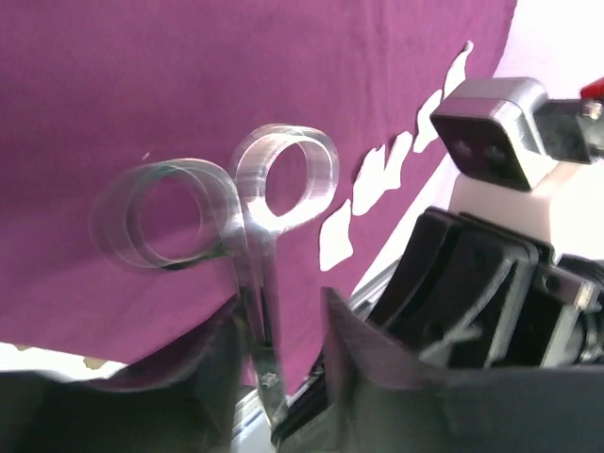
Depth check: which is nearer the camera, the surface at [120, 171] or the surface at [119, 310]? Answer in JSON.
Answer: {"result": "surface at [120, 171]"}
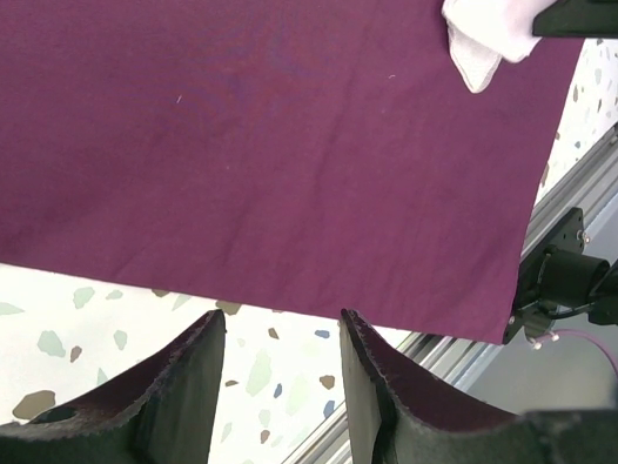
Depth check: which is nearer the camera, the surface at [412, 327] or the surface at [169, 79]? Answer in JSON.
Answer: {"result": "surface at [169, 79]"}
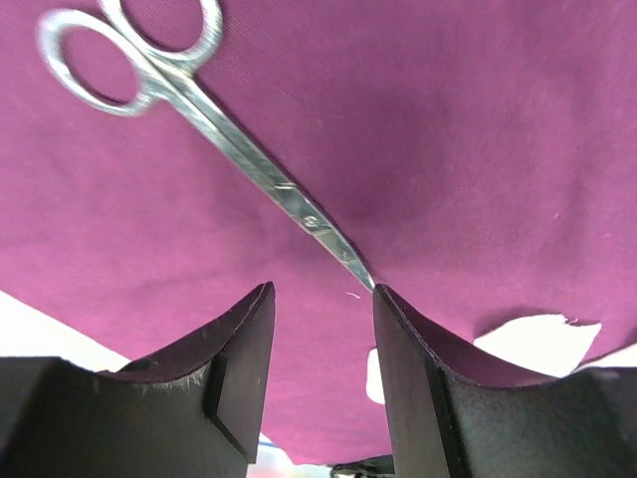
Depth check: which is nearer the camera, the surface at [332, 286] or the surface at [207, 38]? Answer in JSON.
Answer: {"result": "surface at [207, 38]"}
